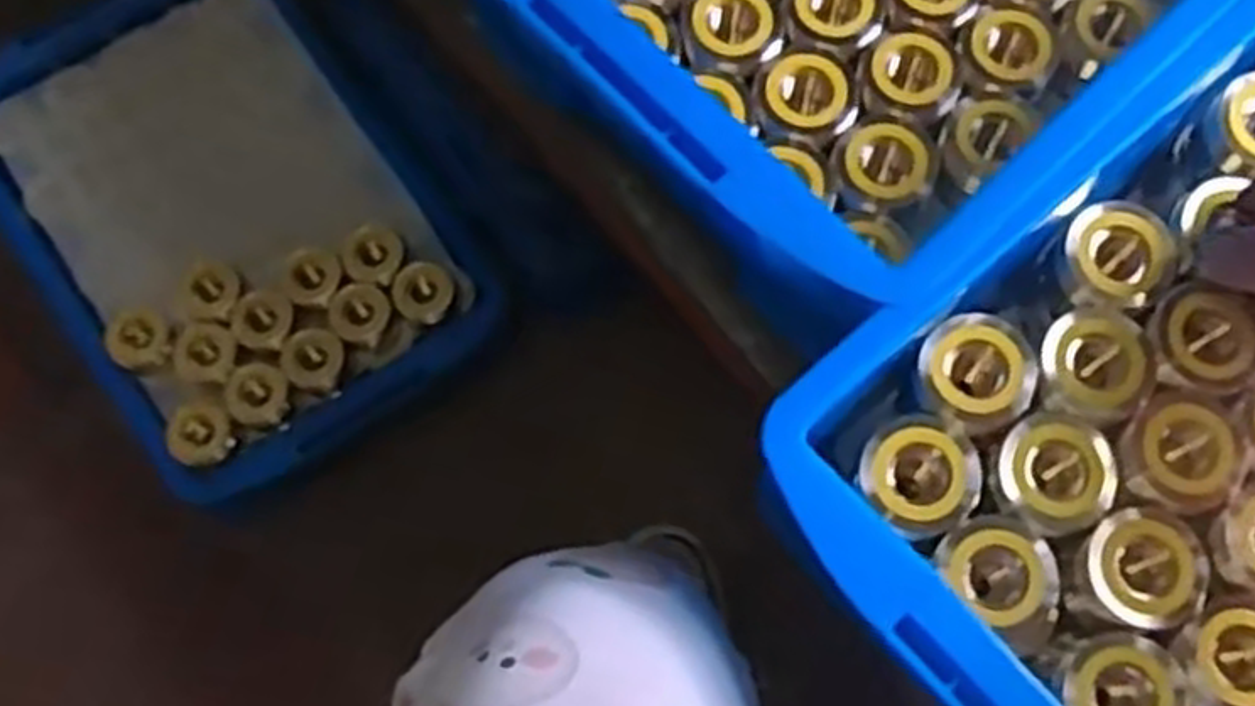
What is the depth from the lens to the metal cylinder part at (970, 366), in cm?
43.1
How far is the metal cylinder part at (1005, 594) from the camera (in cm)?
41.2
